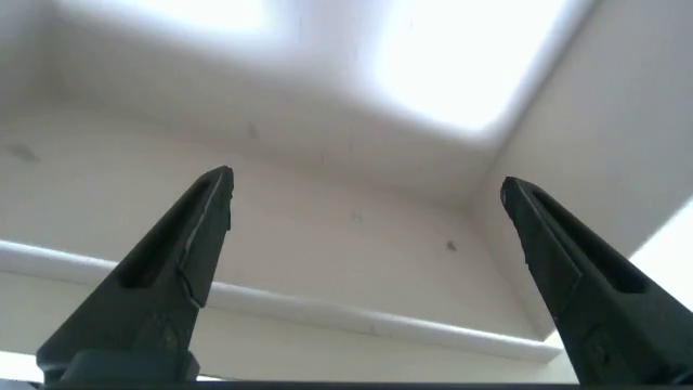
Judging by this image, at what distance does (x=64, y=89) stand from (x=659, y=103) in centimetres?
35.1

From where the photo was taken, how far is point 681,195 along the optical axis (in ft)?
0.475

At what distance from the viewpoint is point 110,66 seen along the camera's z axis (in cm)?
23.8

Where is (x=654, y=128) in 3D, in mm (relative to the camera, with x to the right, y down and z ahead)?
(142, -30, 162)

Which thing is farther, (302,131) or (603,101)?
(302,131)

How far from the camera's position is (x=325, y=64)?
0.781 feet

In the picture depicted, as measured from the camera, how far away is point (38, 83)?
23.2cm

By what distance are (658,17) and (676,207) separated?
0.095 metres

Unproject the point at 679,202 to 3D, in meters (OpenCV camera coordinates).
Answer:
(0.138, 0.004, 0.145)

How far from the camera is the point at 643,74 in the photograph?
172 millimetres

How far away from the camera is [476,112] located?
256 mm

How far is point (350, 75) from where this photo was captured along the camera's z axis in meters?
0.242

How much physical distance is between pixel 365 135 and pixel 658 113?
0.551ft

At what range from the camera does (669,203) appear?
14.9 cm

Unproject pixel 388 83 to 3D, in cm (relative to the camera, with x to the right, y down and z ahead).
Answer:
(3.0, -7.5, 24.5)

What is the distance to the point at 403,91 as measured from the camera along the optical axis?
9.76 inches

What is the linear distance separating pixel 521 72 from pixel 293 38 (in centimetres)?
15.3

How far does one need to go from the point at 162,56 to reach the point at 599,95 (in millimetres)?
266

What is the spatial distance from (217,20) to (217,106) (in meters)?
0.059

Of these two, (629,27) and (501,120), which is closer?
(629,27)
